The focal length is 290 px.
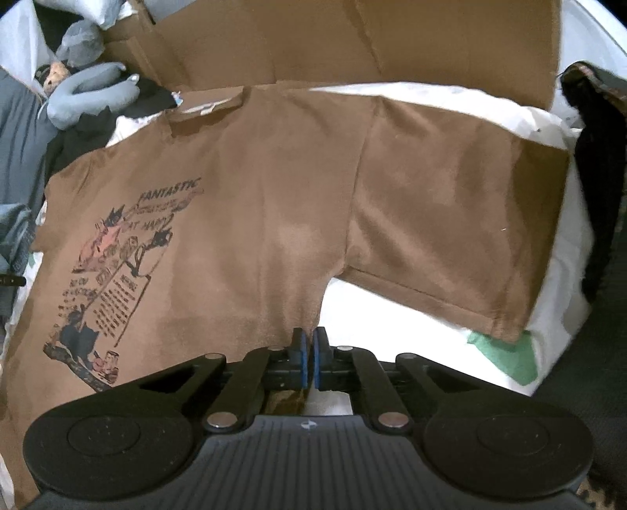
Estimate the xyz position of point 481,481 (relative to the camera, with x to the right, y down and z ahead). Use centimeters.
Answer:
(3.0, 4.0, 3.7)

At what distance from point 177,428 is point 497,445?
7.0cm

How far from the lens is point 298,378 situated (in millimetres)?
92

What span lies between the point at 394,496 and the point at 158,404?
0.058m

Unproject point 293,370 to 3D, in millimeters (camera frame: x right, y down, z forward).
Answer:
(-8, 33, 92)

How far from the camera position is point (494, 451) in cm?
4.4

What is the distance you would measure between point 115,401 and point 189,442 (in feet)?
0.088

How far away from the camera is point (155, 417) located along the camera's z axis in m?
0.054

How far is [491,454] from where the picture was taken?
0.142 ft

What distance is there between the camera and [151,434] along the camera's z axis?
49mm

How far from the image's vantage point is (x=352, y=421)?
61 millimetres

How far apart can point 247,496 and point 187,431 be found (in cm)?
2.2

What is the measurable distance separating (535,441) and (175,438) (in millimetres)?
79

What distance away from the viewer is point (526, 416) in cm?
5.1

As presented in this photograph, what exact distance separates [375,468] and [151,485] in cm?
4.3

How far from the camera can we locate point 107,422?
0.048 meters

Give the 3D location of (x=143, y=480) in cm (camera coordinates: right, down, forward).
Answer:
(-3.2, 3.9, 3.5)

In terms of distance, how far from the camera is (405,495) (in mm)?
38
